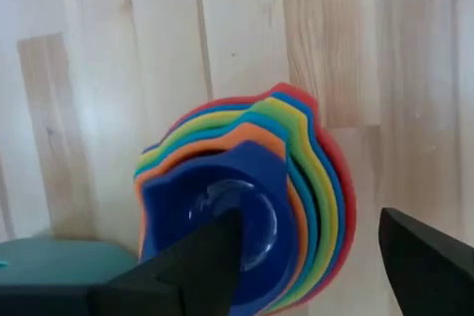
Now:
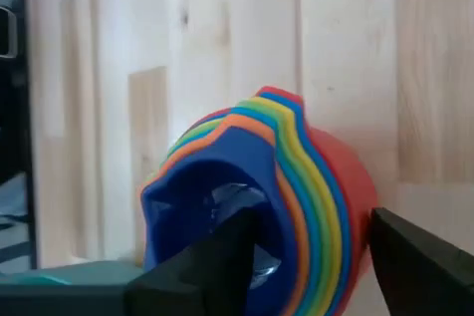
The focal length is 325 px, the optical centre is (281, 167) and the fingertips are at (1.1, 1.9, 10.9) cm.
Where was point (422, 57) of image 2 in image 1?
[305, 28]
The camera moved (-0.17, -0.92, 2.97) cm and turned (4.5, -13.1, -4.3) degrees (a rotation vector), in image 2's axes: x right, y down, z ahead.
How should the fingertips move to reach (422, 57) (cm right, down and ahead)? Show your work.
In image 1: (305, 28)
Lens distortion: small
With the camera's turn undone = (305, 28) rotated by (-4.5, 13.1, 4.3) degrees = (390, 57)
Shift in x = 390 - 422 = -32 px
Pixels from centre = 390 - 281 = 109 px
Depth = (focal length · move right - pixels from centre · move ahead) / shift = (325 · (-0.17) - 109 · 2.97) / (-32) = (-55.25 - 323.73) / (-32) = -378.98 / (-32) = 11.8 cm
Right of the camera = (x - centre x) · depth / focal length = (422 - 281) · 11.8 / 325 = 5.1 cm
Down from the camera = (y - centre y) · depth / focal length = (57 - 167) · 11.8 / 325 = -4.0 cm
Offset = (right, down, depth) - fingertips = (5.1, -4.0, 11.8) - (1.1, 1.9, 10.9) = (4.0, -5.9, 0.9) cm
Between the fingers? no
